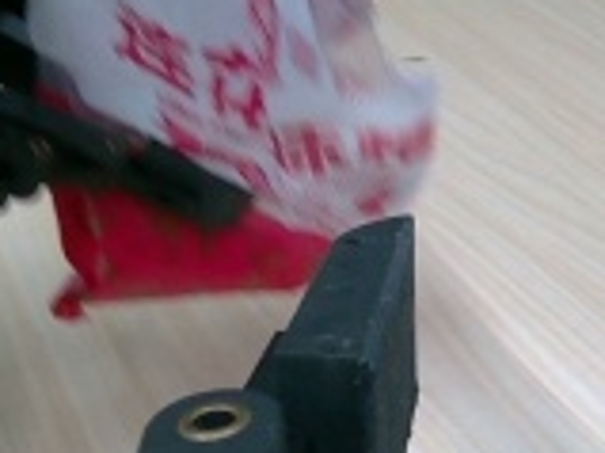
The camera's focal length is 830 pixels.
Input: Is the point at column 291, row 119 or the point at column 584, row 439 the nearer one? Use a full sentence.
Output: Of the two, the point at column 291, row 119 and the point at column 584, row 439, the one nearest the camera is the point at column 291, row 119.
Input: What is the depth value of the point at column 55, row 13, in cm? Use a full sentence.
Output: From the lens, the point at column 55, row 13 is about 24.3 centimetres away.
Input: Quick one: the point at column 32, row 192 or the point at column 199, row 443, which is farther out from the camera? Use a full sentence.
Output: Of the point at column 199, row 443 and the point at column 32, row 192, the more remote from the camera is the point at column 32, row 192.
